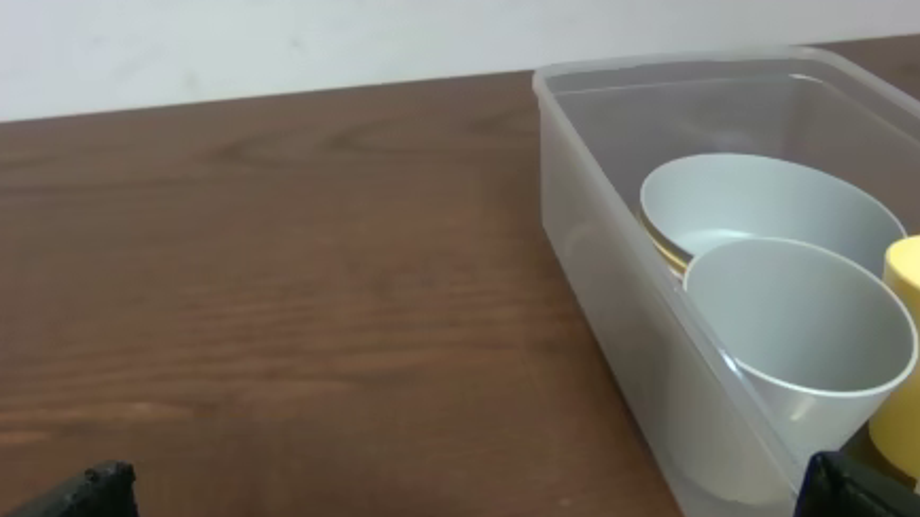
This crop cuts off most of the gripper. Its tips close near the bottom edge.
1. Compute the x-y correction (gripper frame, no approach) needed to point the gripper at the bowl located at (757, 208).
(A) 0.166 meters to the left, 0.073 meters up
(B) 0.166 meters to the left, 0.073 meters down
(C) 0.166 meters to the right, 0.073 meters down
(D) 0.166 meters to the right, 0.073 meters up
C
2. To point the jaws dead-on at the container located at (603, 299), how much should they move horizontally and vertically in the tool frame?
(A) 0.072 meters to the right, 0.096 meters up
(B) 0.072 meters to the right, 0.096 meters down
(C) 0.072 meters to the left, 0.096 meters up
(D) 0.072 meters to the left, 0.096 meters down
B
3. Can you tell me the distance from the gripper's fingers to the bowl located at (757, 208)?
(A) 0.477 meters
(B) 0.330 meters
B
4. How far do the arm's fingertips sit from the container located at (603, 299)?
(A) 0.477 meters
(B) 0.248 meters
B
